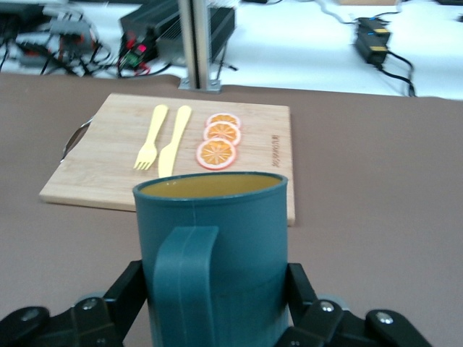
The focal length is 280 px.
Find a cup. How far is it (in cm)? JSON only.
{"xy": [213, 230], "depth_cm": 10.6}
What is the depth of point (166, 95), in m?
0.542
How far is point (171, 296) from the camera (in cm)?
9.2
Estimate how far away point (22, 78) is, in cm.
58.3
